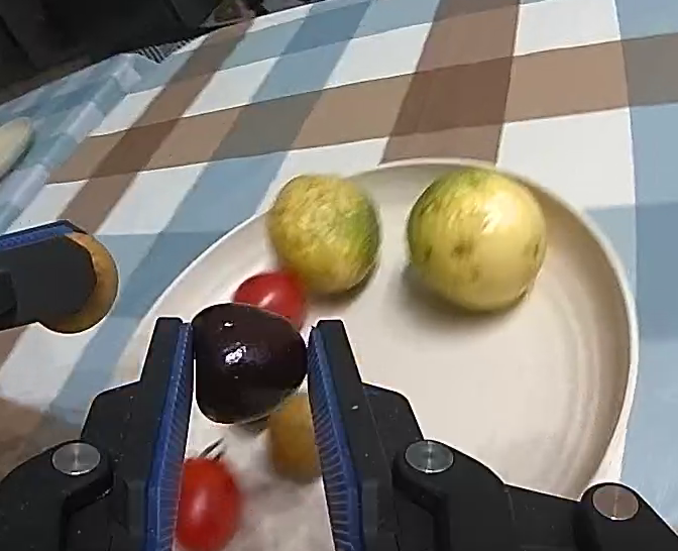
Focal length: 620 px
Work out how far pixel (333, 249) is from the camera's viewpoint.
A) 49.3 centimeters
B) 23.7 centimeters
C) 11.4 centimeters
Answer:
B
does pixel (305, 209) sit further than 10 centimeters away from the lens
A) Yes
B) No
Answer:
A
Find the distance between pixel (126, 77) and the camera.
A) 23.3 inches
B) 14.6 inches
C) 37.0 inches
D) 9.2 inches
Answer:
C
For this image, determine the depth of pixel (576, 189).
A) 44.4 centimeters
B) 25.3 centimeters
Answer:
B
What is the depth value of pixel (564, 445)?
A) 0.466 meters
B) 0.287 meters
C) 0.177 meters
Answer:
C
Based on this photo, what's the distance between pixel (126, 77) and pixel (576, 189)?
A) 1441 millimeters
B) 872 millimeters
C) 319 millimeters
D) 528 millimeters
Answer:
B
